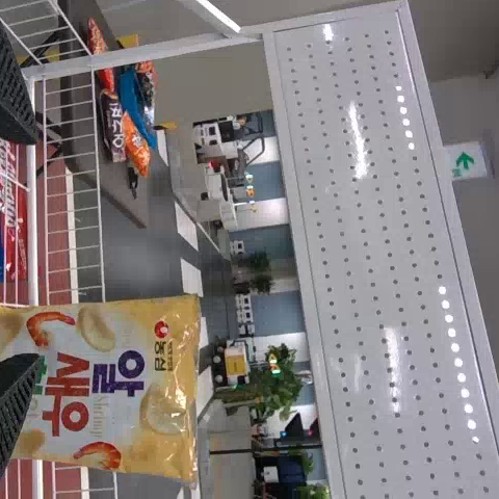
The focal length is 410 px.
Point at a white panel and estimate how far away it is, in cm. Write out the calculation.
Location: (374, 270)
Edges: (299, 283), (465, 246)
Size in the image = √((465 - 299)² + (283 - 246)²) = 170 px
True size ≈ 19.2 cm
Depth = focal length × true size / size in the image = 410 × 19.2 / 170 = 46.3 cm
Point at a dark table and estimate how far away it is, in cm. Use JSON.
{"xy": [126, 203], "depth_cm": 158.3}
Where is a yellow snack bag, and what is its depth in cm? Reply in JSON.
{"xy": [104, 390], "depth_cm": 40.7}
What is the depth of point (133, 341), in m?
0.42
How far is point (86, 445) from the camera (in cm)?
40.3
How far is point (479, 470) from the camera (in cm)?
41.9
